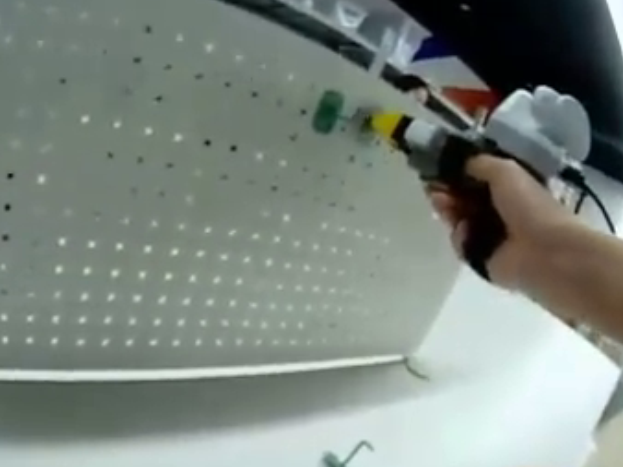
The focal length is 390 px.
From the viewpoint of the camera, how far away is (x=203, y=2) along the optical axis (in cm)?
26.1

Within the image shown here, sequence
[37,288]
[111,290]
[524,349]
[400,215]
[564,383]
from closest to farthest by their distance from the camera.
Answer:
[37,288] < [111,290] < [400,215] < [564,383] < [524,349]

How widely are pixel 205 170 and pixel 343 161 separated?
14.6 cm

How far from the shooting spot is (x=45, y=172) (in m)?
0.25

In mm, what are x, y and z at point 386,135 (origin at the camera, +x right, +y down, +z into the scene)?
(69, -92, 353)

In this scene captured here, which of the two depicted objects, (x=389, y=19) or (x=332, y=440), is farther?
(x=389, y=19)

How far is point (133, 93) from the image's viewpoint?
0.26 metres

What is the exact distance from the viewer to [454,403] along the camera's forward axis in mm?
576

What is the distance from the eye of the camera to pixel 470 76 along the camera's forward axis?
13.646 feet

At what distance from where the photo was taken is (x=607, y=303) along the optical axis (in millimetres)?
183

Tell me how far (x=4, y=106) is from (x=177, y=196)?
16.8 cm

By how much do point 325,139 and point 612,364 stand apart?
1.91 m

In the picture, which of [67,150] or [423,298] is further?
[423,298]

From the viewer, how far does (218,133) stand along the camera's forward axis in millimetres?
317

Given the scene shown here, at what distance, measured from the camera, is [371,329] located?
55.9 centimetres

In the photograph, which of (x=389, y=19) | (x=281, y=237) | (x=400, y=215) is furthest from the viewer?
(x=389, y=19)

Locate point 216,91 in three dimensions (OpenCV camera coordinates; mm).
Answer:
(-75, -118, 300)

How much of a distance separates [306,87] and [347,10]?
2.70 m

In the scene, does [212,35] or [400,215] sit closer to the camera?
[212,35]

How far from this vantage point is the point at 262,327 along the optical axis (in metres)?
0.44

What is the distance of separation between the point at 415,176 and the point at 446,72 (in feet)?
13.70

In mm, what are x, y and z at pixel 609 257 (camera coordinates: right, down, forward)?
(180, 5, 187)

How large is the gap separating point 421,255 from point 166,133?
0.39 m
